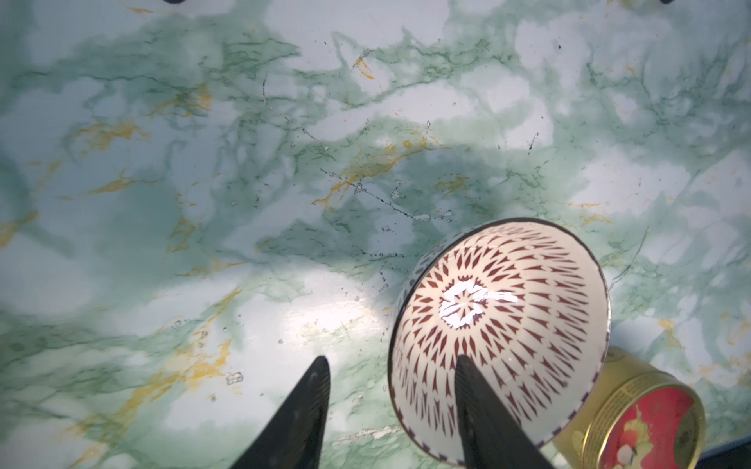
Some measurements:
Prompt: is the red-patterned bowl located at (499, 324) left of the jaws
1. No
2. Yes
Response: 1

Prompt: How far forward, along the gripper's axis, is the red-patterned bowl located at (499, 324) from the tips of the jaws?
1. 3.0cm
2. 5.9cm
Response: 2

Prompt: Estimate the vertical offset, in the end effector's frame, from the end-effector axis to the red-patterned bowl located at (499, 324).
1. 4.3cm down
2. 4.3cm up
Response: 1

